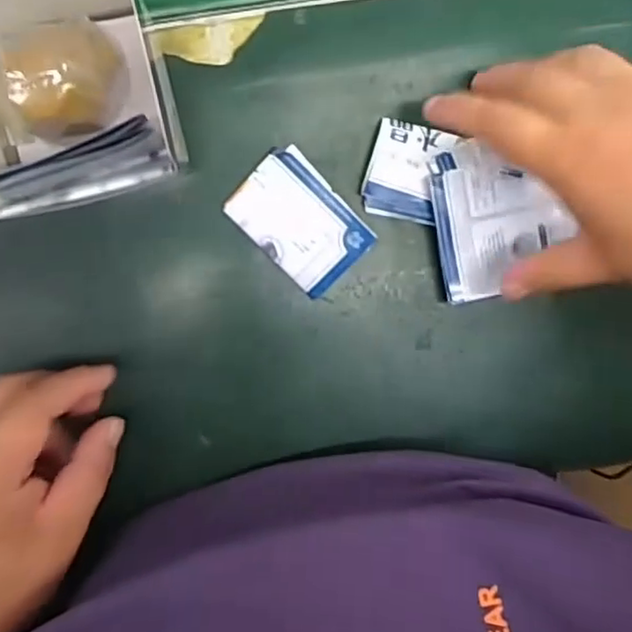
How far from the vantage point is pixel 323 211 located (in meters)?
0.354

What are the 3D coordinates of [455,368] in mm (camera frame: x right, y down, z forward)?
(84, 32, 387)

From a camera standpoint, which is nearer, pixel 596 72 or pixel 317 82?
pixel 596 72

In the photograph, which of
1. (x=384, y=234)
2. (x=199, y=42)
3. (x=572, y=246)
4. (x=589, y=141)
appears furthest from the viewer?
(x=384, y=234)

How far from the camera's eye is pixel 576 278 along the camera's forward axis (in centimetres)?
31.0

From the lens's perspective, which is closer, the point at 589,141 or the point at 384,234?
the point at 589,141

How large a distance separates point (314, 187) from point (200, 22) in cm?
11.0

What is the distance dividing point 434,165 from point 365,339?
0.364ft

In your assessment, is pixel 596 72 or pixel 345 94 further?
pixel 345 94

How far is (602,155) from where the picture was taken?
27.0 cm

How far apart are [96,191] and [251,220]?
0.372 feet

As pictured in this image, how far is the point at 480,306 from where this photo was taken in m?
0.383

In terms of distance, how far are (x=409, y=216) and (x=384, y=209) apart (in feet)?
0.050

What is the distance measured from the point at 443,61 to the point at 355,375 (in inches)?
7.58

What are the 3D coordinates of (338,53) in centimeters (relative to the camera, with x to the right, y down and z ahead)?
(1.2, -14.8, 34.8)

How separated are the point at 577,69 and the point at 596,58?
11mm

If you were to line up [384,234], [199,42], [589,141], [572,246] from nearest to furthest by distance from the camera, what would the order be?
1. [589,141]
2. [572,246]
3. [199,42]
4. [384,234]

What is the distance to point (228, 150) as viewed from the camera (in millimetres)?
354

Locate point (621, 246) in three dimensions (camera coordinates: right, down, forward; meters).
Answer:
(0.133, -0.031, 0.278)

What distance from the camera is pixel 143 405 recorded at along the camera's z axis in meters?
0.372

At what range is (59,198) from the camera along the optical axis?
255 mm

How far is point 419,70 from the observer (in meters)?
0.357

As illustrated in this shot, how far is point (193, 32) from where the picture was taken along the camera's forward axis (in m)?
0.338
